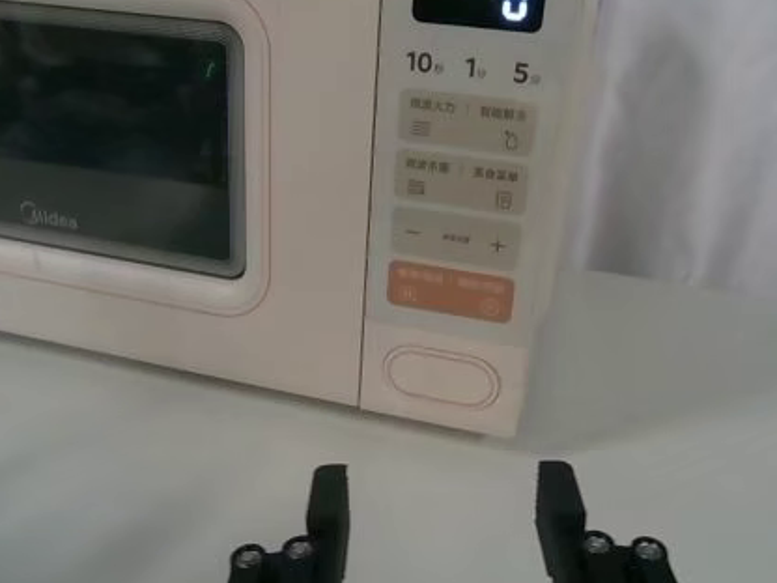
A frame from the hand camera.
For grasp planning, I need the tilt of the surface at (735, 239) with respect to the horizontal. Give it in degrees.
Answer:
Approximately 87 deg
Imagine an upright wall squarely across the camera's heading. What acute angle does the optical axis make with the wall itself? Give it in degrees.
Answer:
Approximately 63 deg
